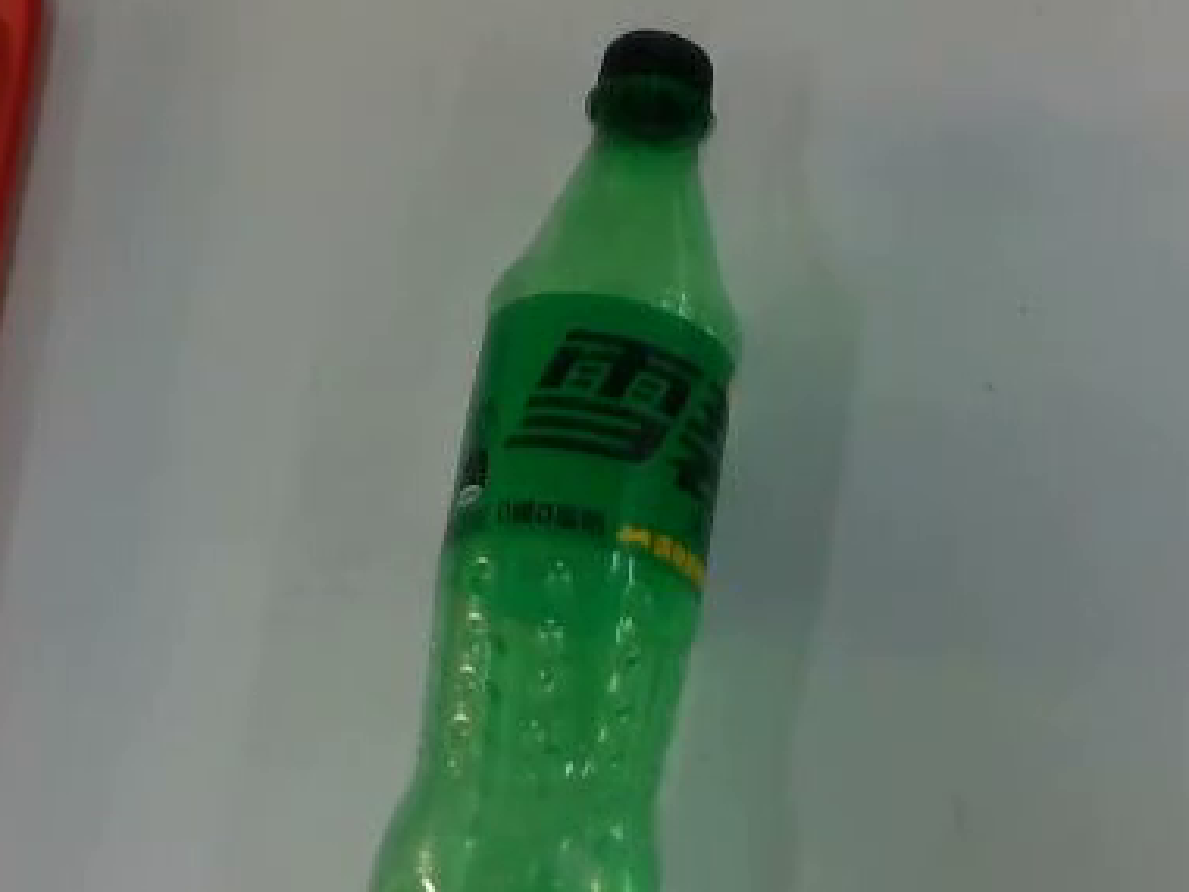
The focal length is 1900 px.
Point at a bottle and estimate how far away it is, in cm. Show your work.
Location: (517, 871)
Endpoints: (451, 509), (708, 545)
Apparent size = √((708 - 451)² + (545 - 509)²) = 260 px
Actual size ≈ 5.8 cm
Depth = focal length × actual size / apparent size = 1900 × 5.8 / 260 = 42.4 cm
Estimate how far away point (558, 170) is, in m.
0.511
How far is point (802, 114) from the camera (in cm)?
51.2
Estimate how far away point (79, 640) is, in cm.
47.5
